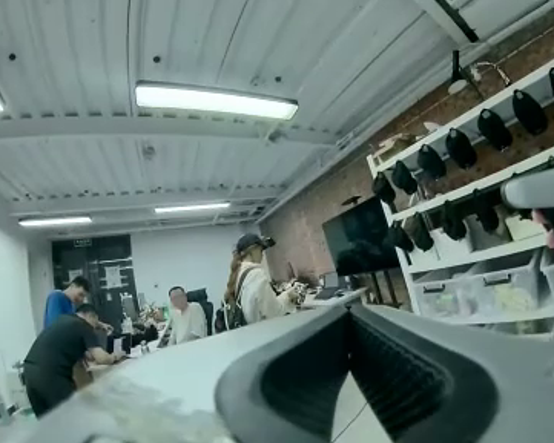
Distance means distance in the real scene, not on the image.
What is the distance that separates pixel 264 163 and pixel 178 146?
1300 mm

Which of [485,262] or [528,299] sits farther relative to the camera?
[485,262]

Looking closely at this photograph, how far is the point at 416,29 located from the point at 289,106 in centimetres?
127.0

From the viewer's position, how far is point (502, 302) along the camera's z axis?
3.035 feet

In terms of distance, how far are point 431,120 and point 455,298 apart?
5.164ft

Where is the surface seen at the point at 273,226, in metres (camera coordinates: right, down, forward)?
(-0.070, 0.103, 5.095)

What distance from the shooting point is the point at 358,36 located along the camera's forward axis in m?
1.387

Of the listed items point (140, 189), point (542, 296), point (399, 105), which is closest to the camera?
point (542, 296)

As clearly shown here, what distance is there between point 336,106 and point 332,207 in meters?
1.440

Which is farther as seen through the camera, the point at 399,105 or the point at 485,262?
the point at 399,105

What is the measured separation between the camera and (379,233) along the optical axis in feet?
6.498

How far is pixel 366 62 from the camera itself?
1.664 m

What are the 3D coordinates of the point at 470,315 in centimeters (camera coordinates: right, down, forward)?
(119.5, 66.6, 112.8)

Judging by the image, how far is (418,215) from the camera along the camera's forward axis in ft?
4.489

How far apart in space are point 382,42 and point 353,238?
1.914 m

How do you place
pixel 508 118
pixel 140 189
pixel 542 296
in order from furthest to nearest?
1. pixel 140 189
2. pixel 508 118
3. pixel 542 296

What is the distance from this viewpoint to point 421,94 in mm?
1671

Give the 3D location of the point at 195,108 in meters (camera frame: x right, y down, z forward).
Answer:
(-0.606, -0.776, 1.536)

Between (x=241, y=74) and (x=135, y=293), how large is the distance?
14.093ft

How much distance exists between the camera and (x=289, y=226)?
4493 millimetres

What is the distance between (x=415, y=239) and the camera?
1.381 meters

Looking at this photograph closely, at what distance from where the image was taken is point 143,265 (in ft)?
14.341
